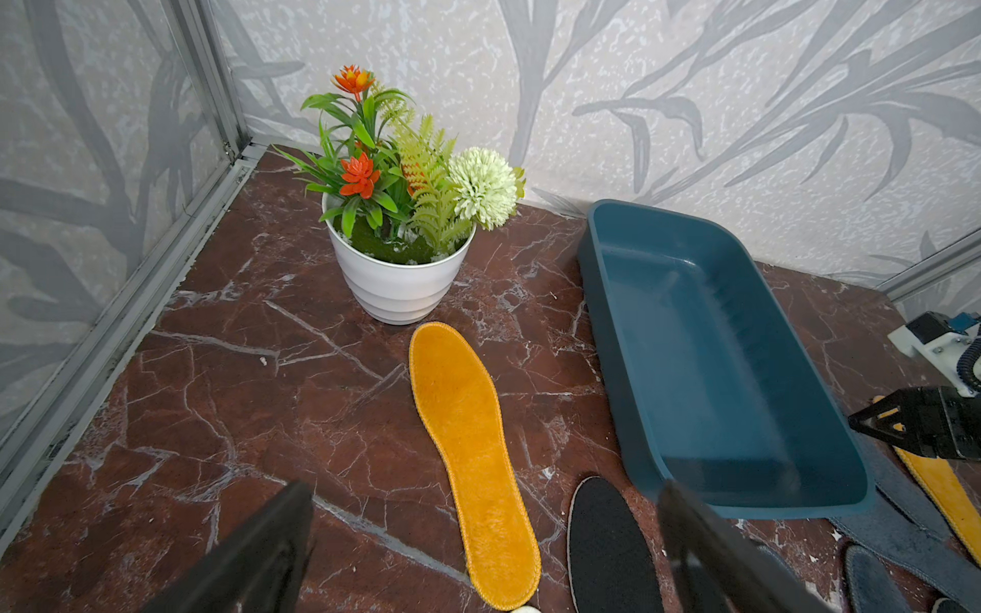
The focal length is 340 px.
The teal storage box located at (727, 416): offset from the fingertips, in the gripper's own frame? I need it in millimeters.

Right 282 mm, down 205 mm and forward 243 mm.

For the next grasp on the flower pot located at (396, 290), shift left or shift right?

Left.

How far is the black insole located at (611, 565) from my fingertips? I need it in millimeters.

269 mm.

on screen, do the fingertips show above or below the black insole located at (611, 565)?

Above.

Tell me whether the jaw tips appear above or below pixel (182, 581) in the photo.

Above.

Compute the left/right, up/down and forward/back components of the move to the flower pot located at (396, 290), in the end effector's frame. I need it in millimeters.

Left 77 mm, down 32 mm and forward 200 mm.

